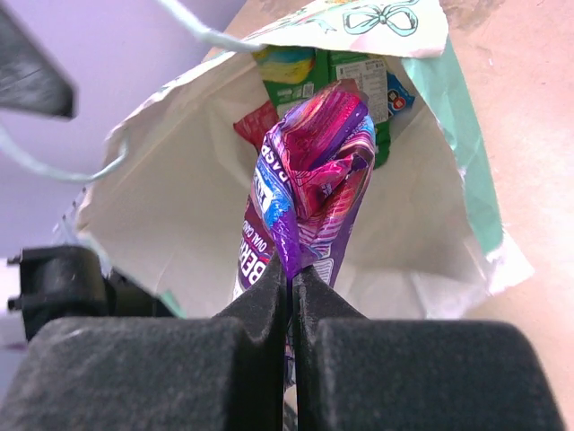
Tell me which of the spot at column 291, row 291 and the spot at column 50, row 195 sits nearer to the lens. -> The spot at column 291, row 291
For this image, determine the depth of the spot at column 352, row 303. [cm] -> About 32.7 centimetres
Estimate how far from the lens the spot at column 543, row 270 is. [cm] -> About 26.1 centimetres
